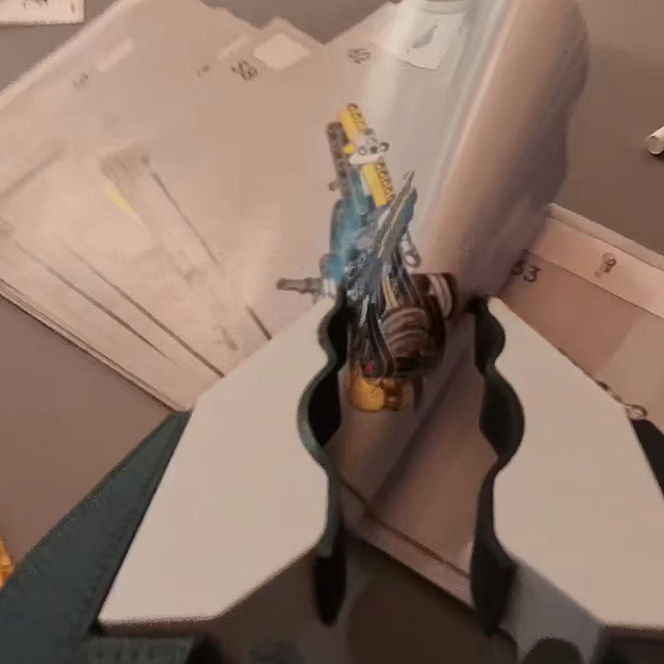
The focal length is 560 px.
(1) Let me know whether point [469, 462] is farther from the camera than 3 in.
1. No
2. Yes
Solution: 2
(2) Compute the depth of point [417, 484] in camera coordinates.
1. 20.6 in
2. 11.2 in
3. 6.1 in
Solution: 3
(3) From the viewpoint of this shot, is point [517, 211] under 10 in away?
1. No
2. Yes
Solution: 2
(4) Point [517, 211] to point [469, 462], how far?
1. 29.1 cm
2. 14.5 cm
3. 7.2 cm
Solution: 3
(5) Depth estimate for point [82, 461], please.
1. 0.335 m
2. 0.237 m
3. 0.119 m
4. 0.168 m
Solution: 4
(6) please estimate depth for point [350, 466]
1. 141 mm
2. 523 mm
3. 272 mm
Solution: 1
